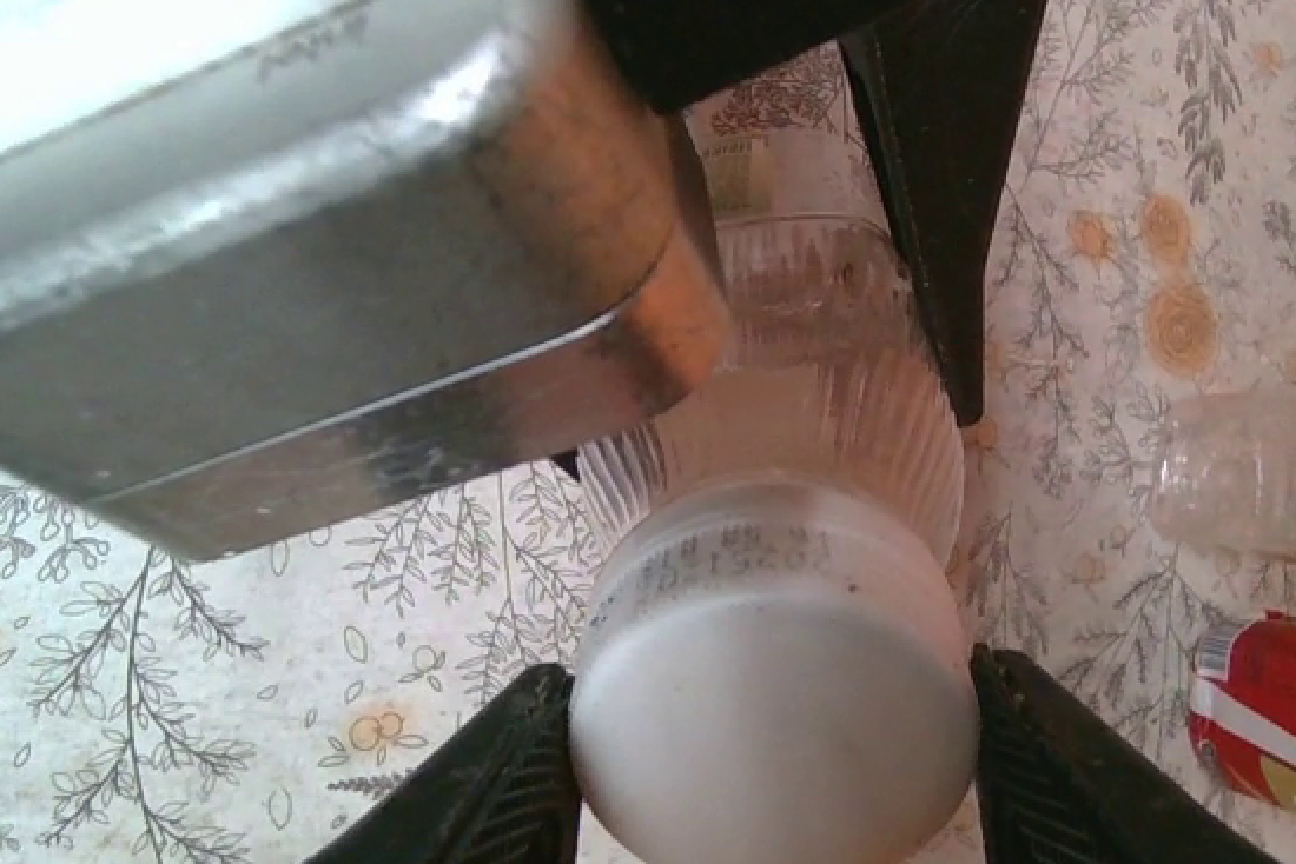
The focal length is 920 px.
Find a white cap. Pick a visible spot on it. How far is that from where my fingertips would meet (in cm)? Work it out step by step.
Where the fingertips would meet: pixel (774, 697), depth ≈ 9.6 cm
White cap: pixel (776, 700), depth ≈ 7.9 cm
Forward = object depth - fingertip depth = 7.9 - 9.6 = -1.7 cm
Right of the fingertips ≈ 0.0 cm
Down from the fingertips ≈ -0.5 cm
Total distance = √(forward² + right² + down²) = √((-1.7)² + 0.0² + (-0.5)²) = 1.8 cm
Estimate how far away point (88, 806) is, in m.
0.225
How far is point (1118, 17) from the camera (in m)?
0.371
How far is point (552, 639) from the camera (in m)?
0.269
